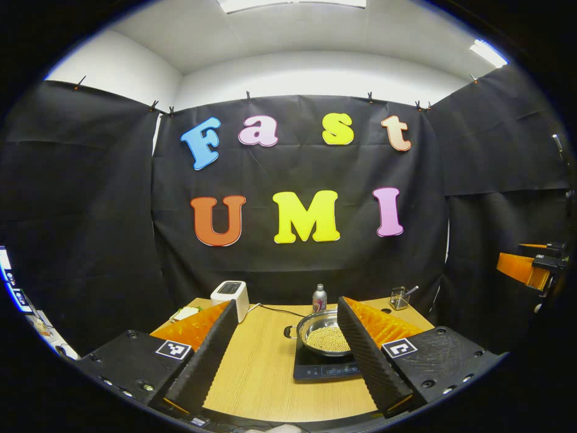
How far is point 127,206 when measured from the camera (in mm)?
735

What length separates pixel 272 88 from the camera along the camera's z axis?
106.3 centimetres

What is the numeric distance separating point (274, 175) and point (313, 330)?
819 mm

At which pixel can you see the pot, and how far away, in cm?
(327,335), 52.2 cm

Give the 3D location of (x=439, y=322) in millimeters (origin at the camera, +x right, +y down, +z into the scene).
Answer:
(914, 723, 753)

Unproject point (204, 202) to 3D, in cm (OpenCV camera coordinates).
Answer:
(-44.9, -8.7, 98.6)

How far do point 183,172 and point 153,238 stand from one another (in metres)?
0.458

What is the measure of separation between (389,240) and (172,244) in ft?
3.867

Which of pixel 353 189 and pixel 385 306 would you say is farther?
pixel 353 189

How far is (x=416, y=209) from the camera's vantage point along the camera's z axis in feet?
3.081

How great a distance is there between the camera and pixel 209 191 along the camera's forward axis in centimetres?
99.3

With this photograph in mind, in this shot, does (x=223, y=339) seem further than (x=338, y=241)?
No

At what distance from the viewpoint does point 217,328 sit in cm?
9.6

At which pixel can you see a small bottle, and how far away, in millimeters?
(319, 298), 709 millimeters

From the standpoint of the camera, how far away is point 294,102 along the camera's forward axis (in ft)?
3.352

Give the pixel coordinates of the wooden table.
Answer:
(261, 368)

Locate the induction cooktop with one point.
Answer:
(326, 367)

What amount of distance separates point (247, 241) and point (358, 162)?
2.478ft

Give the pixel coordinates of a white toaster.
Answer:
(231, 296)

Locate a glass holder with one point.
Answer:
[399, 298]

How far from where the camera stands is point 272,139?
1005 mm

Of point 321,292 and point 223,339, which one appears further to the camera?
point 321,292

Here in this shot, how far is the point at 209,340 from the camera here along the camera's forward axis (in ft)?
0.265
